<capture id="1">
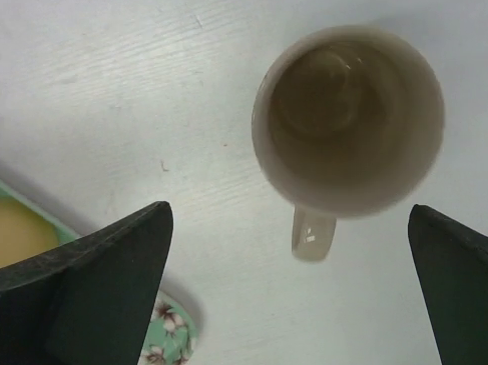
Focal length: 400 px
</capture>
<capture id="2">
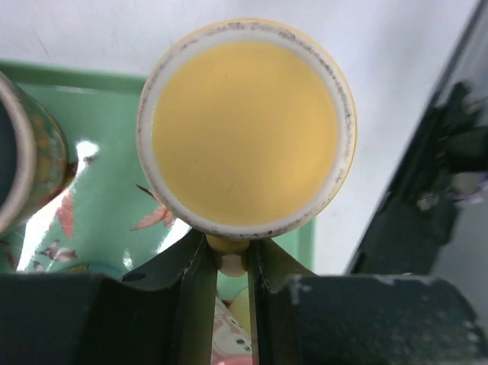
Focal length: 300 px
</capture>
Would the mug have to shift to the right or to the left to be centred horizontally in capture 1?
left
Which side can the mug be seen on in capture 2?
left
